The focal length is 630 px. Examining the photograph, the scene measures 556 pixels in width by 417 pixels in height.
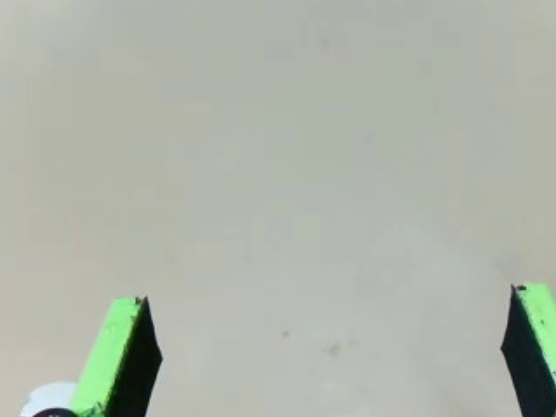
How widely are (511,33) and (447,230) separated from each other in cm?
14.4

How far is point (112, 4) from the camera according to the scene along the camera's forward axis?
0.442 m

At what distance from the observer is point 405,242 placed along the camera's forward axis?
33.4 centimetres

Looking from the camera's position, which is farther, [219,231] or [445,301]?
[219,231]

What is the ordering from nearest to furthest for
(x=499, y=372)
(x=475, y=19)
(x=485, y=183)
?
(x=499, y=372), (x=485, y=183), (x=475, y=19)

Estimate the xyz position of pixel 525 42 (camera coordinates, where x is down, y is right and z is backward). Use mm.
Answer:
(-104, 159, -374)

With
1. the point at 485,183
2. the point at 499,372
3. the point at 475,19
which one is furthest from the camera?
the point at 475,19

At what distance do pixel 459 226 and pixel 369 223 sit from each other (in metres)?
0.049

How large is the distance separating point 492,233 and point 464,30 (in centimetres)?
14.0

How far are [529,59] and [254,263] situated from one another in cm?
21.0

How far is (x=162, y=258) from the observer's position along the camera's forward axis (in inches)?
13.87

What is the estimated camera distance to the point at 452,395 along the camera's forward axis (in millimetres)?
297

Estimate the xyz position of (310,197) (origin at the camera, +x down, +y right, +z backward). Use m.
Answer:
(-0.006, 0.018, -0.353)

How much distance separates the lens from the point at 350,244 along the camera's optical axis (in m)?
0.339

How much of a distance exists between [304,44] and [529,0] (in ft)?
0.512

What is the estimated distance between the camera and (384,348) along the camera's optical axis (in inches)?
12.31

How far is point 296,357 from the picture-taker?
31.8cm

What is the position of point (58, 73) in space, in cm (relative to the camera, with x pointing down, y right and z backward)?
(-9.3, -15.6, -42.2)

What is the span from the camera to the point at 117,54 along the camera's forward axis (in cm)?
41.9

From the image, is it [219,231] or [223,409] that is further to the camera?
[219,231]

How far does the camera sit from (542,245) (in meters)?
0.320

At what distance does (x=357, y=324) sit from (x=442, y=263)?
5.5cm

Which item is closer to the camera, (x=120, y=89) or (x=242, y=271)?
(x=242, y=271)
